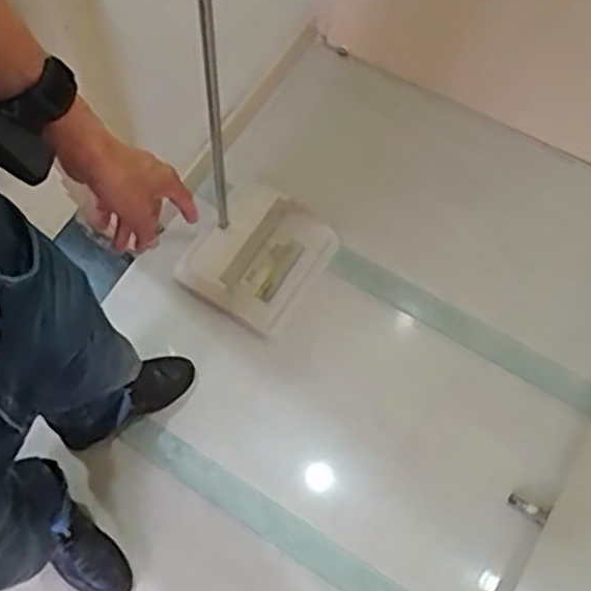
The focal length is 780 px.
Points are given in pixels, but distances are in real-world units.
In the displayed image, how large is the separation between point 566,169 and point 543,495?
0.68 meters

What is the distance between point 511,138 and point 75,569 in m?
1.24

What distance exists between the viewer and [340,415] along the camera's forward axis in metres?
1.51

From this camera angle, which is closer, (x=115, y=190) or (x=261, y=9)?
(x=115, y=190)

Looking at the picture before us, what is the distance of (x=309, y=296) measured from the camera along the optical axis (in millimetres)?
1558

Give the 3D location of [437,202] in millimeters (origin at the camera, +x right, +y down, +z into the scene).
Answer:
(303, -200, 1698)

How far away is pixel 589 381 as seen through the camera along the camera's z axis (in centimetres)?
150.4

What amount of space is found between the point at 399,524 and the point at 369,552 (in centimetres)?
7.6

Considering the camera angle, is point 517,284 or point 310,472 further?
point 517,284

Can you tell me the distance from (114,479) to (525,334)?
2.732 ft

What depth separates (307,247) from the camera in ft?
5.17

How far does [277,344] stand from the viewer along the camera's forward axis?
154.3 centimetres

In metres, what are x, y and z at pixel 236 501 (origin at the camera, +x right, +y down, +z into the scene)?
(-0.106, 0.368, 1.398)

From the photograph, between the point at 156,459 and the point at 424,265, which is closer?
the point at 156,459

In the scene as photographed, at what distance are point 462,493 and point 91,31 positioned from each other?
1001 mm

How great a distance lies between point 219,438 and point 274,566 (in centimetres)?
24.7

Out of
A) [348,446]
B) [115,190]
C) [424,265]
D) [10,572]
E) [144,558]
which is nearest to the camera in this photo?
[115,190]

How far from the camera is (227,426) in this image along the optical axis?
1473 mm

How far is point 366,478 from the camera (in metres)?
1.46

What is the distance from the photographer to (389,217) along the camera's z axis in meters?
1.72

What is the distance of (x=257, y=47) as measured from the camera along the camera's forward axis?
1.67 m

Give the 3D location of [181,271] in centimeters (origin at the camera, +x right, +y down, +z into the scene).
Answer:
(-22.1, -4.7, 149.8)

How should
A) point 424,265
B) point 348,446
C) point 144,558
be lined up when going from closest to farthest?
point 144,558 < point 348,446 < point 424,265
